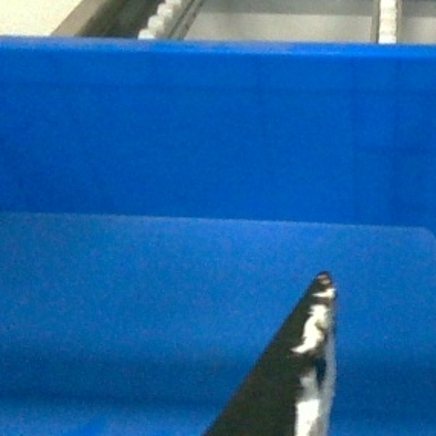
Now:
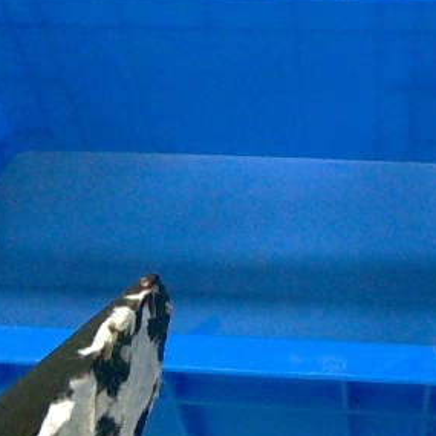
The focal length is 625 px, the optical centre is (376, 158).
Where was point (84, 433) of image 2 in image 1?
on the gripper
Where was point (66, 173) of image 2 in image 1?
[8, 241]
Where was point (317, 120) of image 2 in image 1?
[288, 182]
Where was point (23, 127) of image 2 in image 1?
out of view
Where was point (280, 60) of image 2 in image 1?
[244, 121]
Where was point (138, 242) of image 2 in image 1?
[84, 329]
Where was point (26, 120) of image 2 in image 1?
out of view
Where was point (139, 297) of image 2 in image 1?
on the gripper
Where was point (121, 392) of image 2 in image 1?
on the gripper
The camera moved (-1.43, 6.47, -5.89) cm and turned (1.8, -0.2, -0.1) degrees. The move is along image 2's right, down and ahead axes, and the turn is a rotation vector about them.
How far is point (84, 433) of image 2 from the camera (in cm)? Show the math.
Match in image 1: it moves with the camera, so can't triangulate
Depth ~ 7.6 cm
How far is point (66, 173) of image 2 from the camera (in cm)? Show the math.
Match in image 1: (8, 241)
Lens distortion: small
Without the rotation = (8, 241) rotated by (-1.8, 0.2, 0.1) degrees = (9, 260)
Parallax in y = 260 - 173 = 87 px
Pixels from centre = 260 - 158 = 102 px
Depth = (focal length * move down - pixels from centre * move ahead) / parallax = (625 * 6.47 - 102 * (-5.89)) / 87 = (4043.75 - (-600.78)) / 87 = 4644.53 / 87 = 53.4 cm
